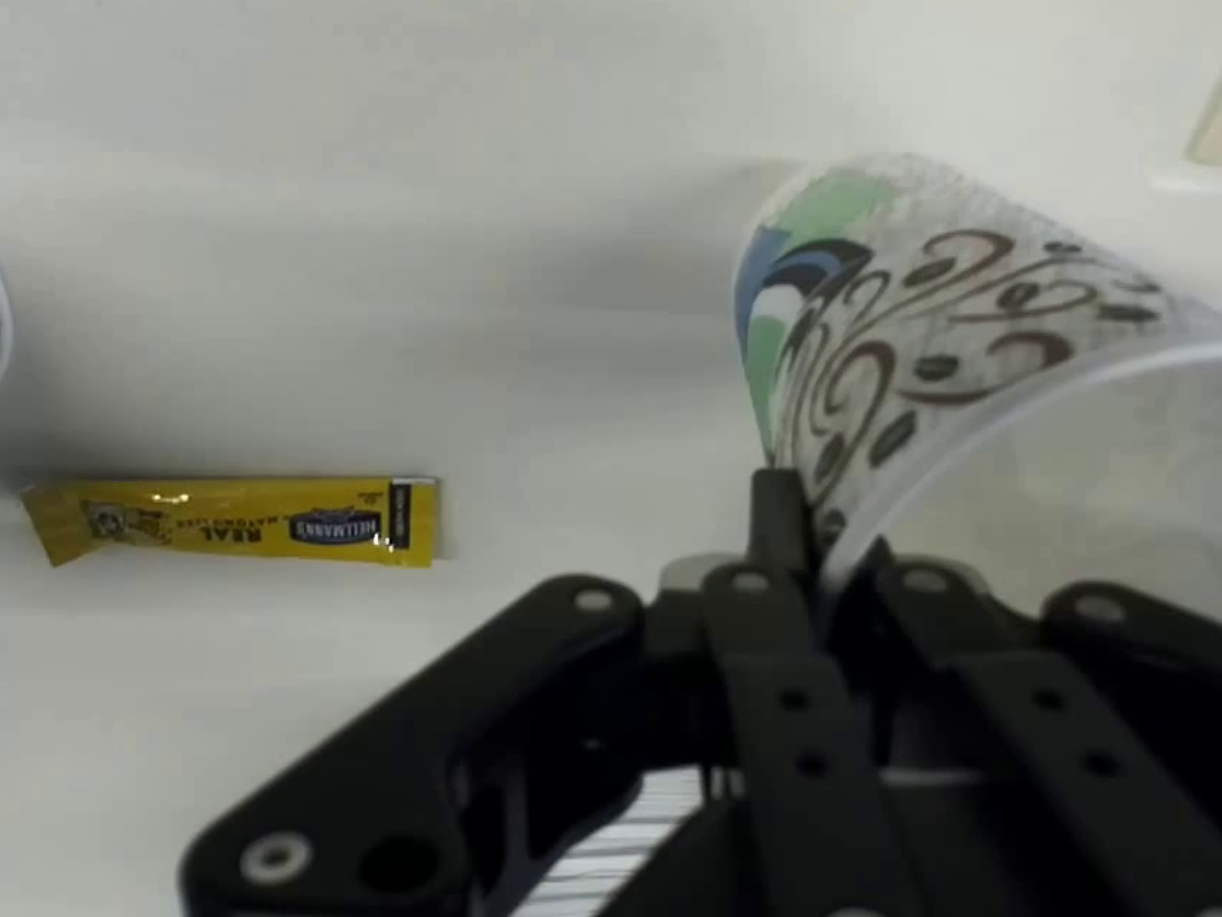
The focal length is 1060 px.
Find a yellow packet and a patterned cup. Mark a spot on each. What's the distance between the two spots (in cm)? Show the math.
Yellow packet: at (351, 520), depth ≈ 30.2 cm
Patterned cup: at (1021, 400), depth ≈ 13.4 cm
Gap across the image ≈ 13.0 cm
Depth gap = 30.2 - 13.4 = 16.8 cm
Straight-line distance = √(gap across the image² + depth gap²) = √(13.0² + 16.8²) = 21.2 cm
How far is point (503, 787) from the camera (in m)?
0.102
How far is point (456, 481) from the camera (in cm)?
30.4
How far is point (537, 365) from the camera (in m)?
0.281
